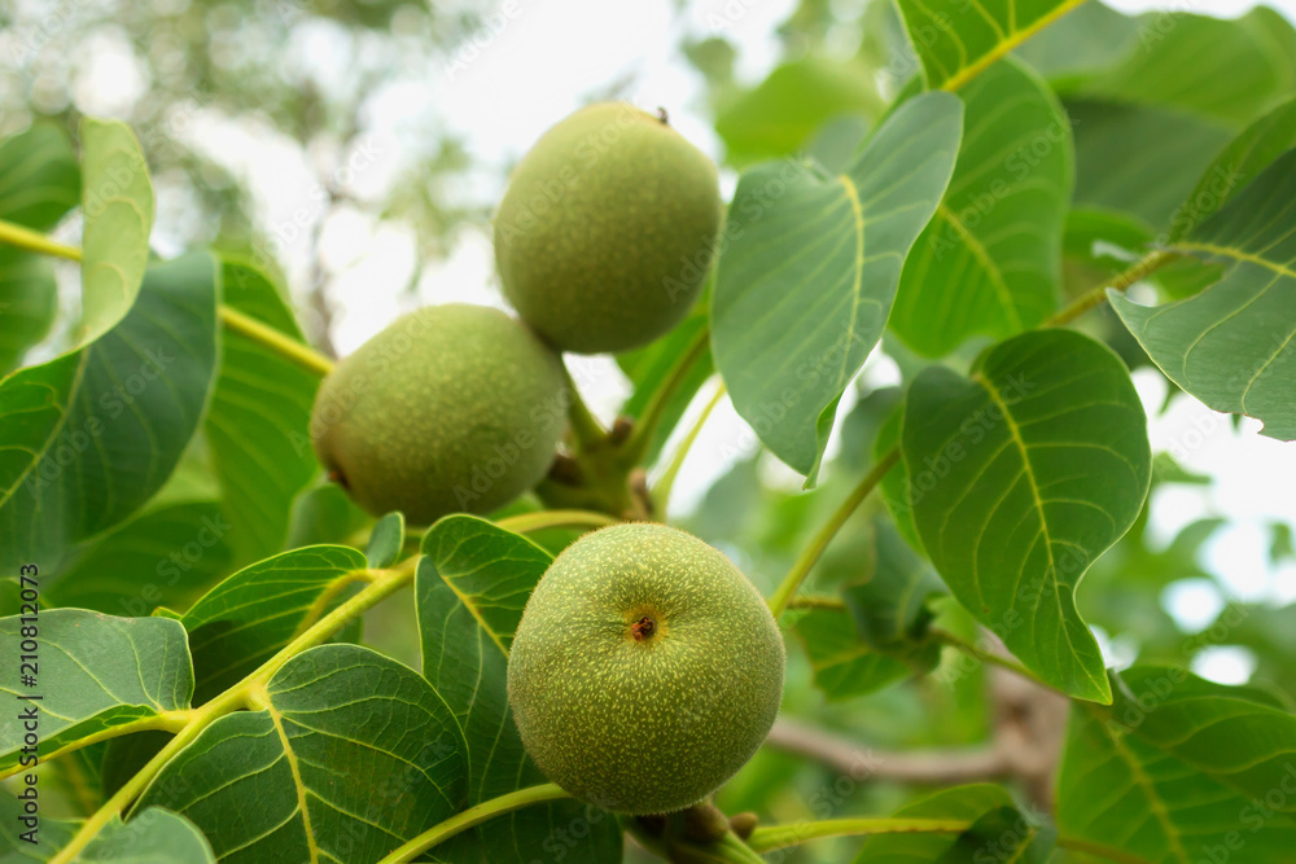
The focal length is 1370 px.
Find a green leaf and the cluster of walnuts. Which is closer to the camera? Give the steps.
Green leaf: at (821, 272), depth: about 21.9 cm
Cluster of walnuts: at (494, 430), depth: about 24.3 cm
Depths: 21.9 < 24.3
Answer: green leaf
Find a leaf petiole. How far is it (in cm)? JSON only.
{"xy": [830, 533], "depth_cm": 24.3}
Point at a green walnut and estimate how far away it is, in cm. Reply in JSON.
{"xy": [643, 669], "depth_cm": 18.2}
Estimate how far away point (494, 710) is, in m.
0.209
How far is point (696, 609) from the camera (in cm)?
18.7
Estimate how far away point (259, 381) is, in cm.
30.3
